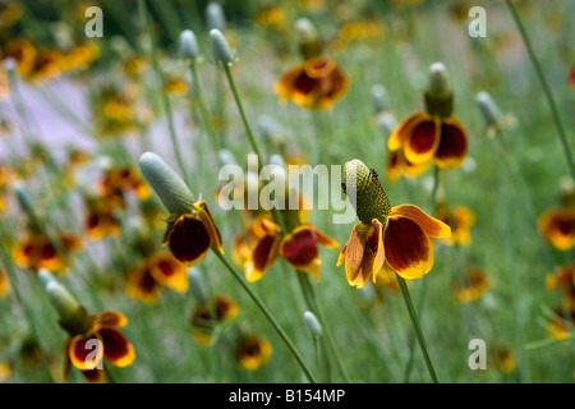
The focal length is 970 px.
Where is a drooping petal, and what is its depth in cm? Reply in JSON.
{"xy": [406, 248], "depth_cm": 32.3}
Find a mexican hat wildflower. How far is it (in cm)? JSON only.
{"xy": [385, 233], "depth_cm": 32.8}
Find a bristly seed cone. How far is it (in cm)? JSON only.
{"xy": [366, 192], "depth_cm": 32.3}
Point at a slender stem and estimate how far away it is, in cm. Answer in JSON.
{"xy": [424, 288], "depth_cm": 40.8}
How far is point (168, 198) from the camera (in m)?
0.349
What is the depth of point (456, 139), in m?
0.408
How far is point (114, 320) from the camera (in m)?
0.415
